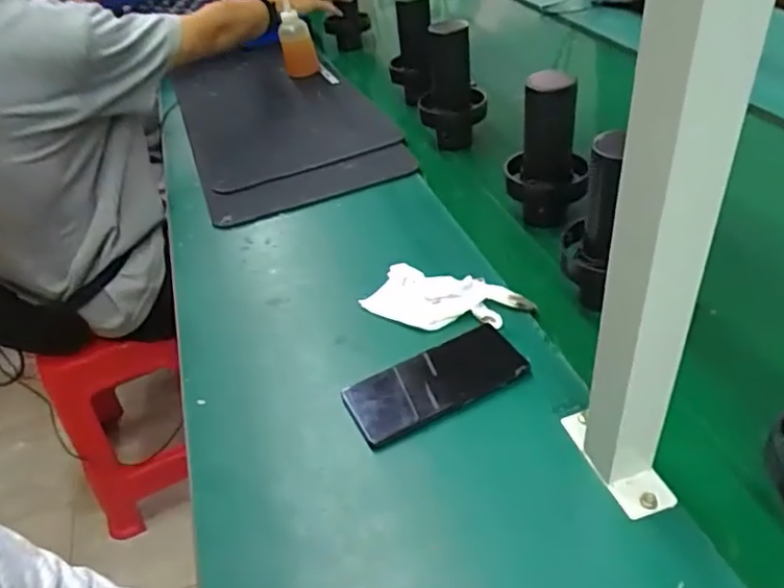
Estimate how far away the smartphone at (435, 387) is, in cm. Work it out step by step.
Opposite edges: (354, 423), (511, 344)
Physical span parallel to the image plane ≈ 16.2 cm
Span in the image = √((511 - 354)² + (423 - 344)²) = 176 px
Focal length ≈ 620 px
Depth = focal length · physical span / span in the image = 620 · 16.2 / 176 = 57.1 cm
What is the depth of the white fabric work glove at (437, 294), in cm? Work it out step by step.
Opposite edges: (385, 281), (536, 310)
Physical span parallel to the image plane ≈ 15.7 cm
Span in the image = √((536 - 385)² + (310 - 281)²) = 154 px
Depth = focal length · physical span / span in the image = 620 · 15.7 / 154 = 63.2 cm
